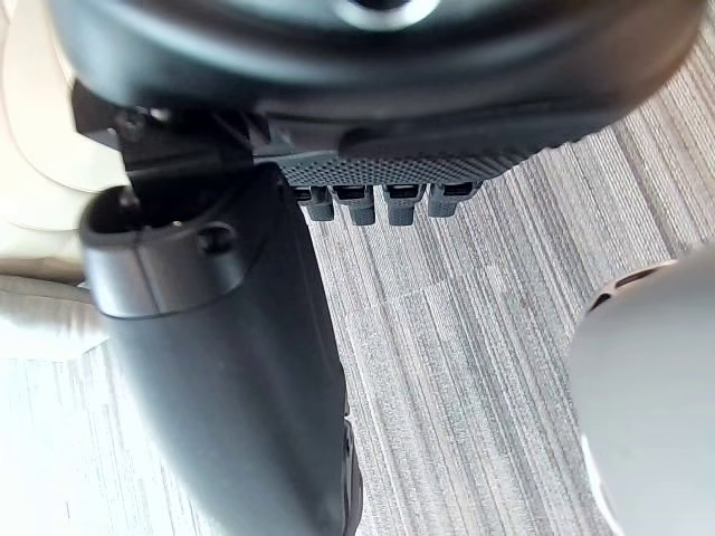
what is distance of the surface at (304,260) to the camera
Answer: About 64 millimeters.
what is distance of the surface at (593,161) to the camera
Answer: About 531 millimeters.
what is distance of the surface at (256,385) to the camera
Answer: About 53 millimeters.
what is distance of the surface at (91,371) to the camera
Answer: About 1151 millimeters.
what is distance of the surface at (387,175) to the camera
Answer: About 86 millimeters.
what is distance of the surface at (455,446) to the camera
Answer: About 616 millimeters.
